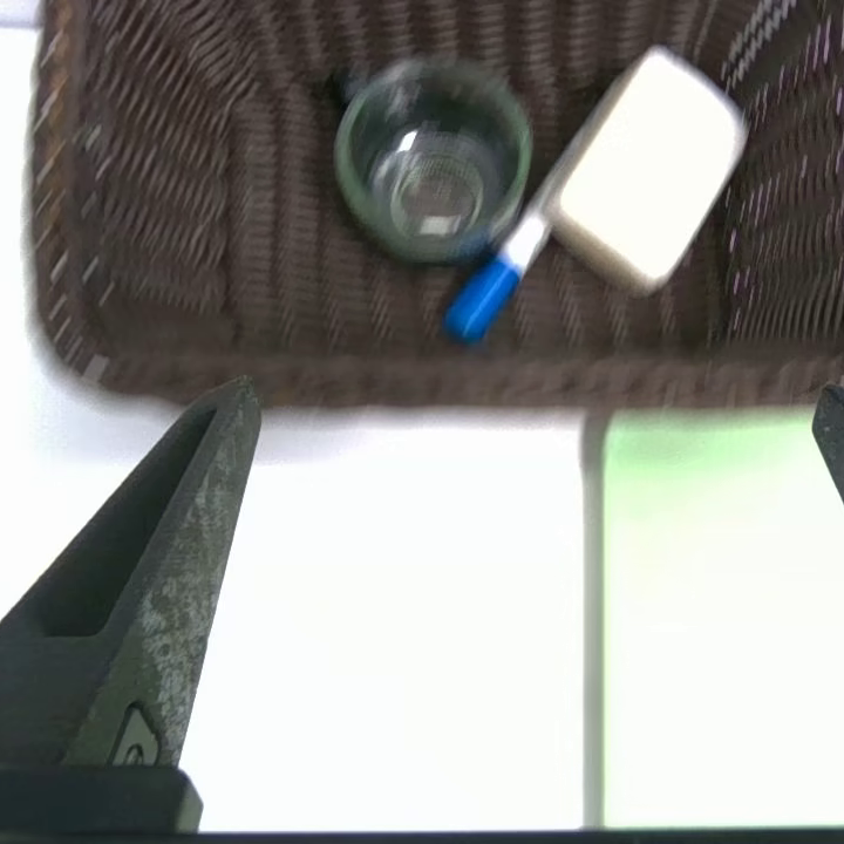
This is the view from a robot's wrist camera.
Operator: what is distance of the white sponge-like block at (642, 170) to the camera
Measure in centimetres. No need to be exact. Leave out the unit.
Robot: 32
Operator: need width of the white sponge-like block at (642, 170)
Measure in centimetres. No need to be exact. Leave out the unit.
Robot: 7
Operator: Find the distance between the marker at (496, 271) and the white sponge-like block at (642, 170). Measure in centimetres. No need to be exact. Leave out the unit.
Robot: 8
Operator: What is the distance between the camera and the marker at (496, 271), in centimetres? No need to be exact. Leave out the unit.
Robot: 33
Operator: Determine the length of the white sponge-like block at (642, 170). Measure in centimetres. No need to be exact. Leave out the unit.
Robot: 10
